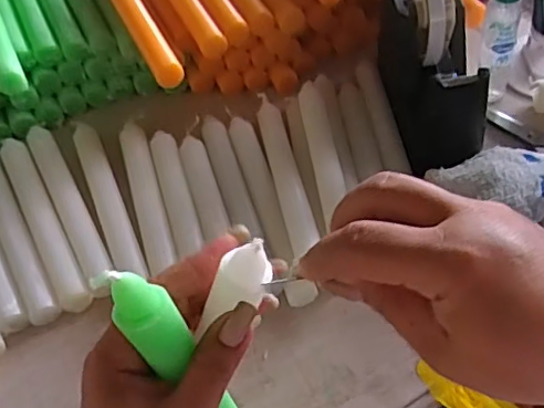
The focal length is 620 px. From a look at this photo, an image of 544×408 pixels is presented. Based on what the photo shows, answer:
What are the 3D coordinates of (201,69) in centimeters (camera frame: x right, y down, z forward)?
(-6.2, -12.3, 59.7)

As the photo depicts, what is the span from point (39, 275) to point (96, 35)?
0.236 meters

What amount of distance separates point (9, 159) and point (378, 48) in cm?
34.9

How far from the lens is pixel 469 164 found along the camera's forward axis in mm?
457

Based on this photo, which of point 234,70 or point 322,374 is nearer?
point 322,374

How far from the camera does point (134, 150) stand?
56.1 cm

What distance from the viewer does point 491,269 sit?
20.1cm

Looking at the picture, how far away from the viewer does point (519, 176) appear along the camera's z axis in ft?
1.439

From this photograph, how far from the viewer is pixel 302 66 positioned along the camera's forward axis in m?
0.604

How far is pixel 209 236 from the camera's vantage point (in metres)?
0.489

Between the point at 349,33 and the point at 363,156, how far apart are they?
169mm

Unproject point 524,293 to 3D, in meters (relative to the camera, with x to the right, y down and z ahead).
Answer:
(0.086, 0.030, 0.199)

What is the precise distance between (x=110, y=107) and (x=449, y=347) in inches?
18.61

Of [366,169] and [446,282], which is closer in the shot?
[446,282]

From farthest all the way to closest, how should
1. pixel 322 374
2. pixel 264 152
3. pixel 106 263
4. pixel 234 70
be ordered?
1. pixel 234 70
2. pixel 264 152
3. pixel 106 263
4. pixel 322 374

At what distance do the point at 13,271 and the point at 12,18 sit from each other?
0.874ft

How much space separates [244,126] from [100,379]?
0.334 m

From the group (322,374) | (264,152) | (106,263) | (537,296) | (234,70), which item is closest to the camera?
(537,296)

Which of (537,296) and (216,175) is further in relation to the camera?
(216,175)

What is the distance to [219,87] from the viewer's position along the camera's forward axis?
0.611 m

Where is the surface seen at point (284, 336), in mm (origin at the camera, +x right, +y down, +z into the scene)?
(10, 95, 437)

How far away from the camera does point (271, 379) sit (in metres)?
0.416

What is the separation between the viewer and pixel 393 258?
0.710 feet
